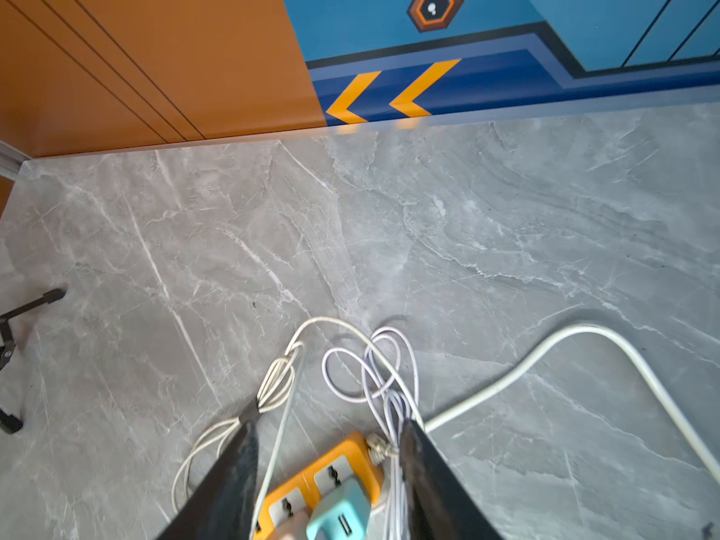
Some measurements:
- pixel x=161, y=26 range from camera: 29.4 cm
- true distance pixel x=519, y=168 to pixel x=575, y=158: 5.3 cm
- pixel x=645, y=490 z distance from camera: 26.2 cm
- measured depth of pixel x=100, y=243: 41.6 cm
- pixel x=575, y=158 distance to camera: 33.7 cm
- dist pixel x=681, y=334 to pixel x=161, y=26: 55.9 cm
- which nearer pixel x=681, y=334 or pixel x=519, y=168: pixel x=681, y=334
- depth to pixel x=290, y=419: 31.5 cm
